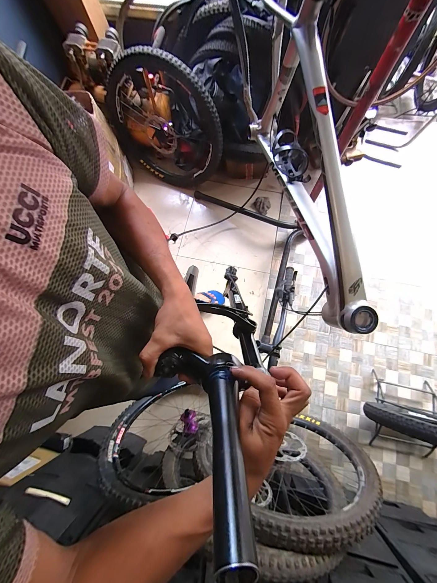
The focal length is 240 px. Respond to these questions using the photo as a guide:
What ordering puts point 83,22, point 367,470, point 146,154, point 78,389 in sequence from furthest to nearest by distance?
point 146,154
point 83,22
point 367,470
point 78,389

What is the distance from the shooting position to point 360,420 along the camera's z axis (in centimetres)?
128.2

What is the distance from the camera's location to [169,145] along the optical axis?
1.369m

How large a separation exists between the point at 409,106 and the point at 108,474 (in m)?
2.901

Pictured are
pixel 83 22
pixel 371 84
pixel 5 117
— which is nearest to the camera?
pixel 5 117

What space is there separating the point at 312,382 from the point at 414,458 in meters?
0.626

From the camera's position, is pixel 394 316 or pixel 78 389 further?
pixel 394 316

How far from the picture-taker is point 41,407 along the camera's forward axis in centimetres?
22.7

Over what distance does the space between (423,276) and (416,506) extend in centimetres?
122.0

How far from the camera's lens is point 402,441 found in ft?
3.962

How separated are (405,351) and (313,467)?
0.862 m

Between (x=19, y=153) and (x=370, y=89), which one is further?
(x=370, y=89)

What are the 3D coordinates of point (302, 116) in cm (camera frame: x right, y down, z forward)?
(50.4, -104.6, 140.0)

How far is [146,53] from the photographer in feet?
3.491

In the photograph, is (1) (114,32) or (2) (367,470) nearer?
(2) (367,470)

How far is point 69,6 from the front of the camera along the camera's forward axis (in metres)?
1.166

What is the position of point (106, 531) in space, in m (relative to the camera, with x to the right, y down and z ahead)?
(-0.135, 0.291, 0.299)

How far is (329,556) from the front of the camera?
642 mm

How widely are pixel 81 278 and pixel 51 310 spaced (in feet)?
0.130

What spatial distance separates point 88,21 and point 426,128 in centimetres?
214.1

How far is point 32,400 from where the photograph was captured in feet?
0.703

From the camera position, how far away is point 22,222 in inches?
7.58

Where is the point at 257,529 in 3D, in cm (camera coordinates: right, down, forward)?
(10.9, 65.1, 65.9)
